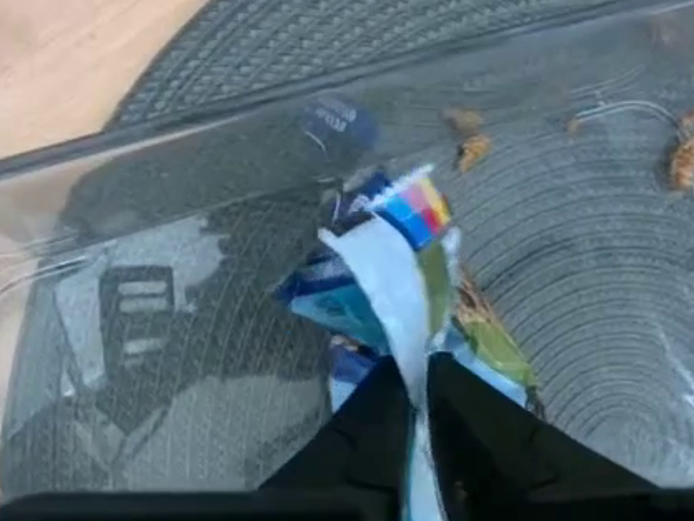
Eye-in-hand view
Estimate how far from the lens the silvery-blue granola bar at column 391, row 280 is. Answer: around 0.10 m
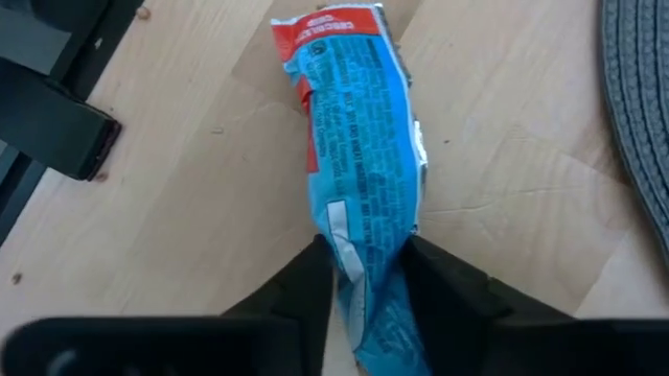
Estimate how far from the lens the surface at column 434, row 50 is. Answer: around 0.11 m
